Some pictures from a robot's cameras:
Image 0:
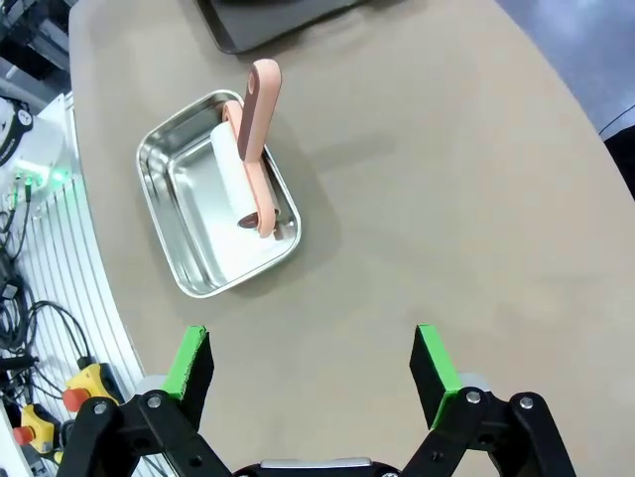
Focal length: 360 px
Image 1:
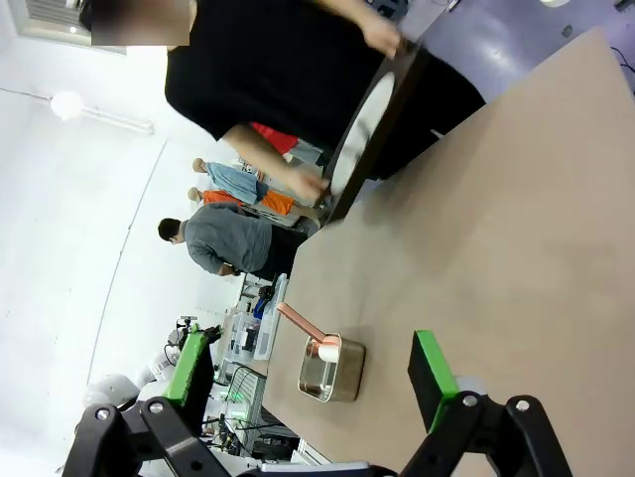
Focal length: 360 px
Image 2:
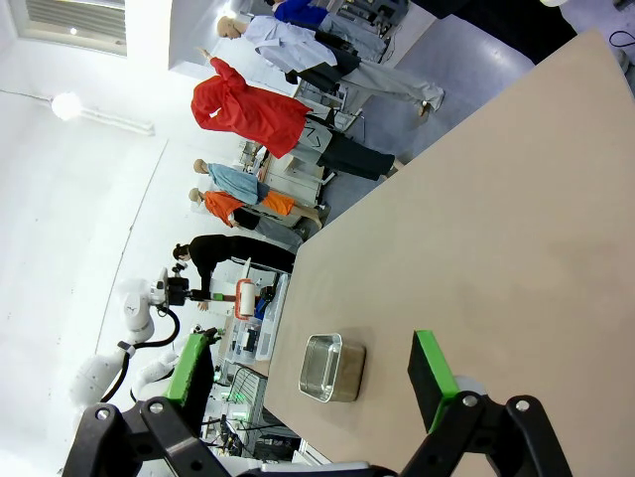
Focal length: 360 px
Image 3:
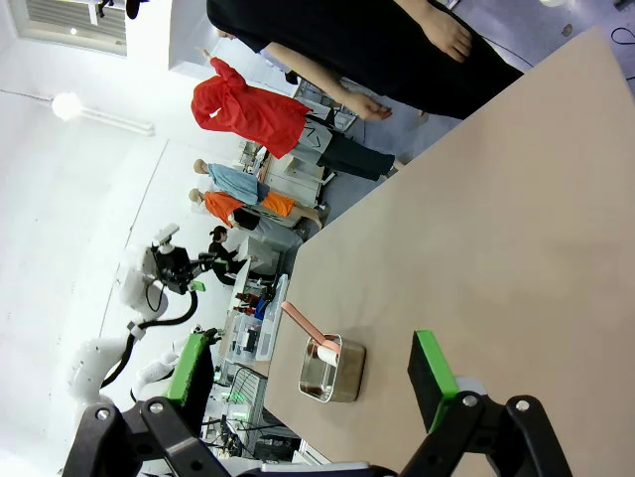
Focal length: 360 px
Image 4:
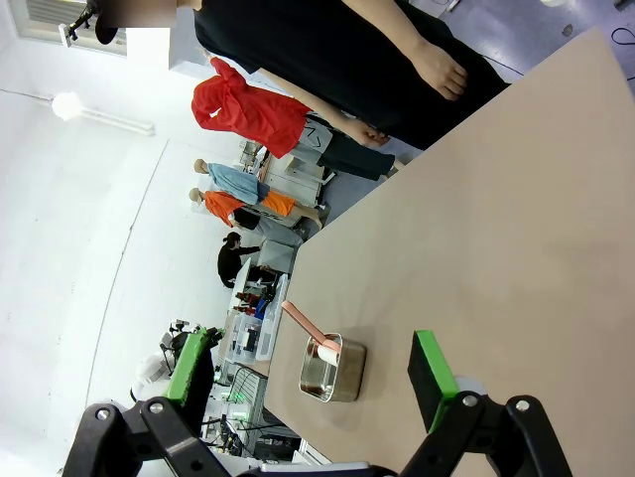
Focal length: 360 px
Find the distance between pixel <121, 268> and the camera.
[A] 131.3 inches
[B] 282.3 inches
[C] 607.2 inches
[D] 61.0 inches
A
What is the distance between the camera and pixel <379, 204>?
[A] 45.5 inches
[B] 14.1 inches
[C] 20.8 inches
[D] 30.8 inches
D
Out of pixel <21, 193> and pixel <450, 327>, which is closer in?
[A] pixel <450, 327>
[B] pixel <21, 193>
A
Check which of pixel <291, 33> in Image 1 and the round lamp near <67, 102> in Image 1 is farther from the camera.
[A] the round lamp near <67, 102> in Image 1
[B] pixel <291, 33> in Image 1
A
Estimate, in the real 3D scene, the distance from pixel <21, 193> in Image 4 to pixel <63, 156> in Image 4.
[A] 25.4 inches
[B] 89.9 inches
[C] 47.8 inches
A
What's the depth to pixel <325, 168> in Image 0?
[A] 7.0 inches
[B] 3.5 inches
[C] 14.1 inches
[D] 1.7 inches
C
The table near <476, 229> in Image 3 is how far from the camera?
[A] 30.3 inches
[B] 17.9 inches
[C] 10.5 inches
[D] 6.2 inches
B
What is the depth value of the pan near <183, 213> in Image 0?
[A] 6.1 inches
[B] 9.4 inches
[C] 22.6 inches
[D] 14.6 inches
D
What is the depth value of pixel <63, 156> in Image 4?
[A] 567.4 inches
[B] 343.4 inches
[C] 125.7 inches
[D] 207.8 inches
C
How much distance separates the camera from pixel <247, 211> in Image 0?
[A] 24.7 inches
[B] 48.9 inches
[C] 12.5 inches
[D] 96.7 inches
C
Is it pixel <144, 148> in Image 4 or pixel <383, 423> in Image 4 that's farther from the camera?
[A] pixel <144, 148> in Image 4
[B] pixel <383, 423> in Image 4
A
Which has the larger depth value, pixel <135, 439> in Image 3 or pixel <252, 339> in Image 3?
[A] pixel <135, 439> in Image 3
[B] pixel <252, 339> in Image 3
B
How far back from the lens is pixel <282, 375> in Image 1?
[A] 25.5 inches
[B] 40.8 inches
B
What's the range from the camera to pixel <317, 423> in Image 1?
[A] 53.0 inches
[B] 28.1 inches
B
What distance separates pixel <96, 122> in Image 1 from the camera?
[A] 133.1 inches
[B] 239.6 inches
A
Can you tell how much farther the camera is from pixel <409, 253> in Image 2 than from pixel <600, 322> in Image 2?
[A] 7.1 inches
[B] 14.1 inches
B
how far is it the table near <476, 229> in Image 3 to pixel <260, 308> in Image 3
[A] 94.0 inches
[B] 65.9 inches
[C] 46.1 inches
A
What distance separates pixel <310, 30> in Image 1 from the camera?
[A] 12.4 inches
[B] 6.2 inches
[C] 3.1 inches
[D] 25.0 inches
D
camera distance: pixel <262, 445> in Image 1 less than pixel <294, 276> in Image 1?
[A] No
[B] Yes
A
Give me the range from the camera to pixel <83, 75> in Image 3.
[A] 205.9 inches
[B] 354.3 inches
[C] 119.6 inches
C
